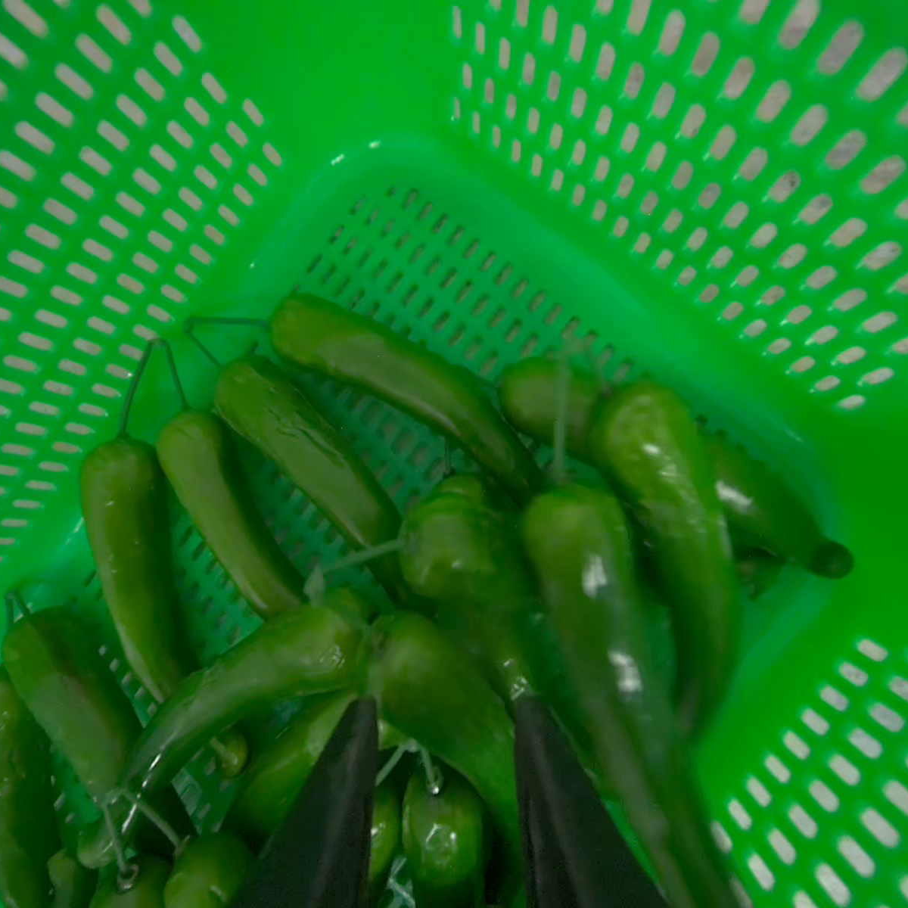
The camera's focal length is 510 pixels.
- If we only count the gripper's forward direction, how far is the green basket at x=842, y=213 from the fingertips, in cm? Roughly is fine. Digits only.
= 4
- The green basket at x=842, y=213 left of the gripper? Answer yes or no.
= No.
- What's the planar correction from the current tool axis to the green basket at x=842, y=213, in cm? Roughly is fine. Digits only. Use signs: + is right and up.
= [7, 8]
